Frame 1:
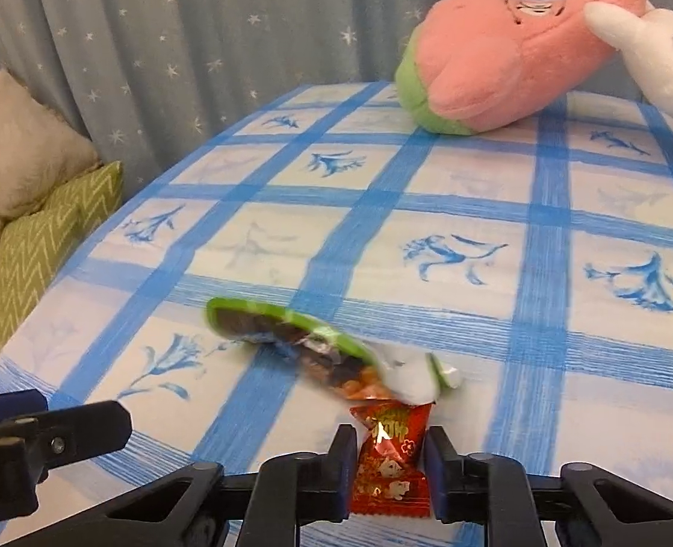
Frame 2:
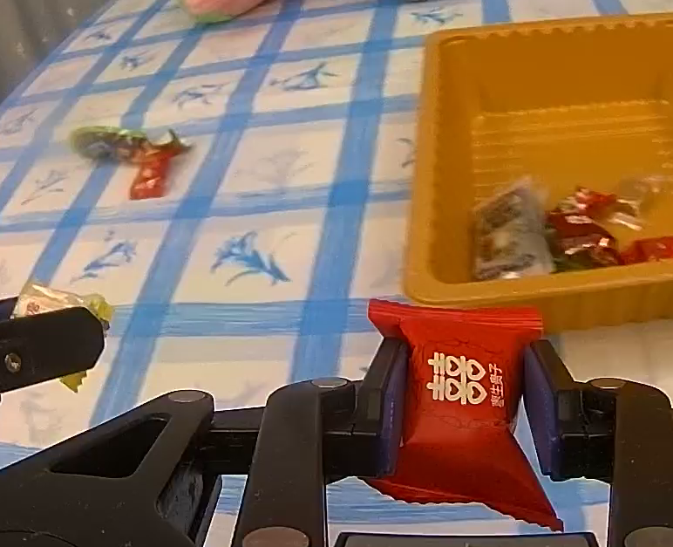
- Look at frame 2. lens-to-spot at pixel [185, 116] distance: 57.9 centimetres.
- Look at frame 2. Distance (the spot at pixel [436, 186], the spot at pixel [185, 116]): 32.5 centimetres.
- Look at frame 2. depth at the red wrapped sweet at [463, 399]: 13.1 centimetres.
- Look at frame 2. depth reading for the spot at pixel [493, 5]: 61.4 centimetres.
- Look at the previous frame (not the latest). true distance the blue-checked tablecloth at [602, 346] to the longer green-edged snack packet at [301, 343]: 13.5 centimetres.
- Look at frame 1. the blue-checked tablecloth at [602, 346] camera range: 17.7 centimetres.
